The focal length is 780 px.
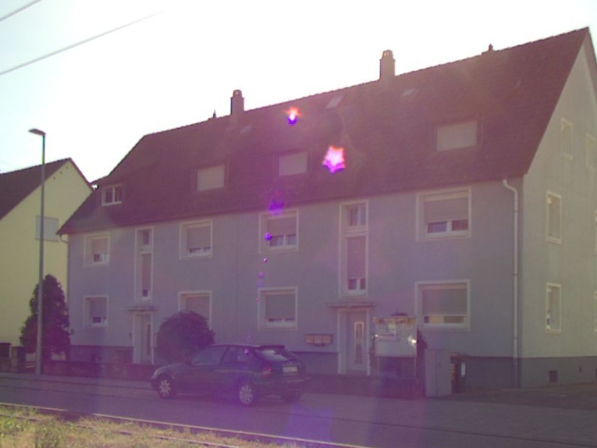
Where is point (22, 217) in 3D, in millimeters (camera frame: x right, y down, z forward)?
(-15853, -401, 43902)

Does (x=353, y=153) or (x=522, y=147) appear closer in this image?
(x=522, y=147)

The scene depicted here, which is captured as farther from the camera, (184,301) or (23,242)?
(23,242)

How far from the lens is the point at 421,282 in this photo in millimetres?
24951

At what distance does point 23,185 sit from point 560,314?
33293 mm

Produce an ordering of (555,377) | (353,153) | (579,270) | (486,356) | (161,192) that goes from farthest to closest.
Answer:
(161,192) > (353,153) > (579,270) > (555,377) > (486,356)

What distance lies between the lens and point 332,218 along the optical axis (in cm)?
2735

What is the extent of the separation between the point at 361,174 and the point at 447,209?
3467 millimetres

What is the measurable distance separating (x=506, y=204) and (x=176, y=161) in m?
17.8

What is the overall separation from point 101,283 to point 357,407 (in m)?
21.0

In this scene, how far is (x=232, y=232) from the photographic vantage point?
3019 cm

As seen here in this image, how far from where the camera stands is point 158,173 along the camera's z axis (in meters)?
36.7

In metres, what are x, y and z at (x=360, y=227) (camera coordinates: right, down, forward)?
(2.11, 0.14, 27.04)

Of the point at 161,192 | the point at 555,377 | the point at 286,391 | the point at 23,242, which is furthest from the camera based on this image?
the point at 23,242

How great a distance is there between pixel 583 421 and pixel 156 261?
21.6 meters

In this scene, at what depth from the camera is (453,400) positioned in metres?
18.5

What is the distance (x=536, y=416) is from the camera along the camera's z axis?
15.1 metres

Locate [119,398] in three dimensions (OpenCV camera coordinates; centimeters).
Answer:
(-446, 420, 1881)

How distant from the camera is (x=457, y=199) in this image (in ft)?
81.7

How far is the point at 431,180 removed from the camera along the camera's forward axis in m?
24.9

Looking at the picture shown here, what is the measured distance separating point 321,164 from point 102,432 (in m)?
19.8

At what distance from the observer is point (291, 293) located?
28504mm

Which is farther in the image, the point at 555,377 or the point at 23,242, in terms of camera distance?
the point at 23,242
